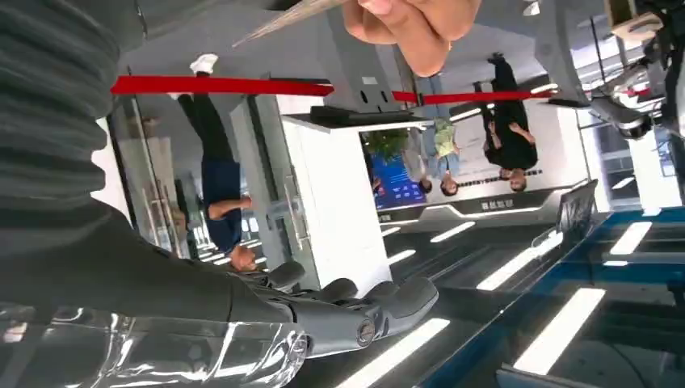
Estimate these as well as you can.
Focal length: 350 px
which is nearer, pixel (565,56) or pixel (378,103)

pixel (378,103)

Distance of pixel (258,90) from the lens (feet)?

3.8

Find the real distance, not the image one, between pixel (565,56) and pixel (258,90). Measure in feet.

9.0

